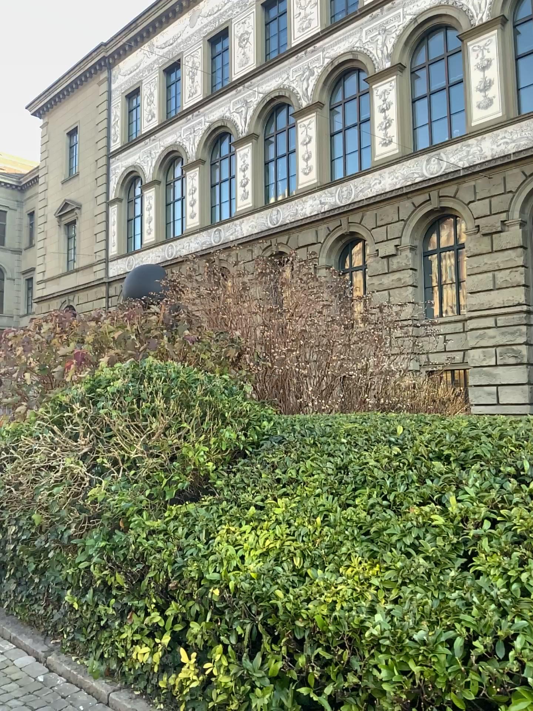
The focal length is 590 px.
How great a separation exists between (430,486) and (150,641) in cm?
177

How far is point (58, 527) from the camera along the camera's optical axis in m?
4.18

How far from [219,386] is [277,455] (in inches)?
35.3

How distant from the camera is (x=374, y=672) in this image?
231 centimetres

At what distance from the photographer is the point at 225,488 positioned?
3799 millimetres

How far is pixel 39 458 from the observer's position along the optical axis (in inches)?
182

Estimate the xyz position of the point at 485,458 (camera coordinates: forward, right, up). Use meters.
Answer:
(3.13, 1.17, -0.58)

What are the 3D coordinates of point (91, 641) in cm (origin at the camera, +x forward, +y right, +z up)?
(379, -112, -189)

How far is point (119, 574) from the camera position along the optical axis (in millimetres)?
3598

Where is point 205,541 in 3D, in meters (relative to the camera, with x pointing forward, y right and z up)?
(3.33, -0.34, -1.09)

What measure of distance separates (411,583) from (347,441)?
1.48 meters

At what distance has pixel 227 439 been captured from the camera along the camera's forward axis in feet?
14.0

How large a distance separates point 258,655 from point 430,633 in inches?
35.7

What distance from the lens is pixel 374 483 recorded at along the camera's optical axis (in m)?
3.27

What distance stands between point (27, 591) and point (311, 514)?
97.1 inches

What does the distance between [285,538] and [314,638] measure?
0.59 m

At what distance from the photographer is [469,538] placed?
2.59 meters

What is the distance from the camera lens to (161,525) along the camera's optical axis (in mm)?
3613
